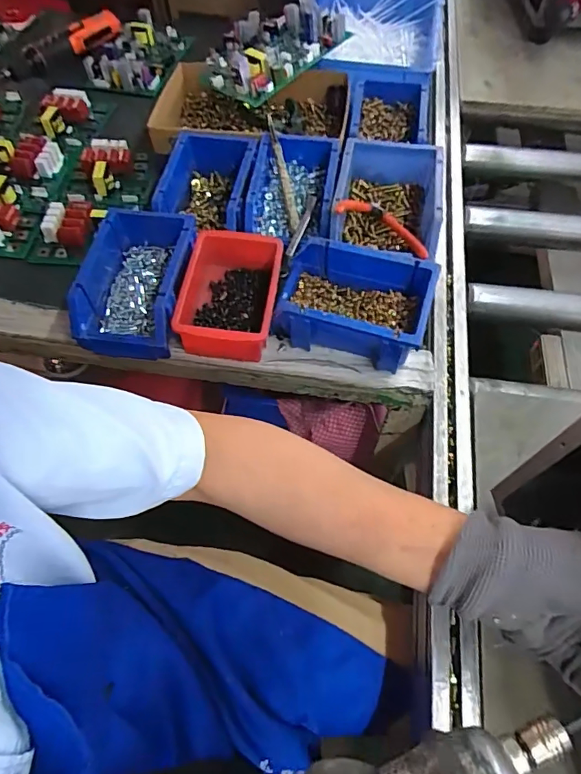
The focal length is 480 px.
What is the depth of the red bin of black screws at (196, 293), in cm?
52.9
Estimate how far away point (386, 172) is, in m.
0.544
